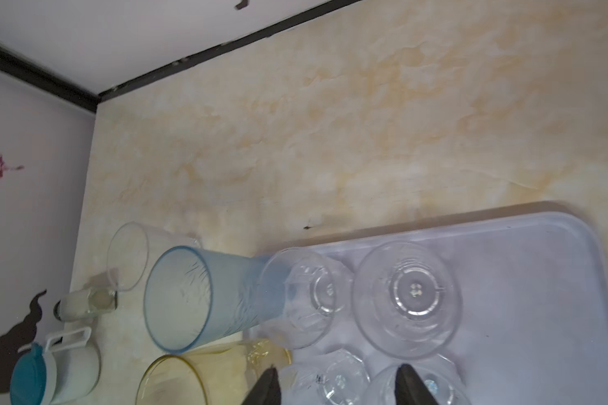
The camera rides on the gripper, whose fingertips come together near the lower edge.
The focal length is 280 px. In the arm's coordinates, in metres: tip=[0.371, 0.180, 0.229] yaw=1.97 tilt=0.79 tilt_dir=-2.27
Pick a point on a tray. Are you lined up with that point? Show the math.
Tray: at (538, 347)
Where the gripper would land, going straight down: (421, 318)
Error right in the picture ≈ 0.098 m
Error up in the picture ≈ -0.019 m
Picture right, in the arm's axes = (cos(yaw), sin(yaw)) = (cos(1.97), sin(1.97)) = (-0.389, 0.921)
Picture up, in the arm's axes = (-sin(yaw), cos(yaw)) = (-0.921, -0.389)
Move = error right × picture right + error up × picture up = 0.098 × (-0.389, 0.921) + (-0.019) × (-0.921, -0.389) = (-0.021, 0.098) m
Target = tip + move = (0.371, 0.180) + (-0.021, 0.098) = (0.350, 0.278) m
Length of the move = √((-0.021)² + 0.098²) = 0.100 m
Lined up (within 0.02 m)? 0.100 ≥ 0.02, so no
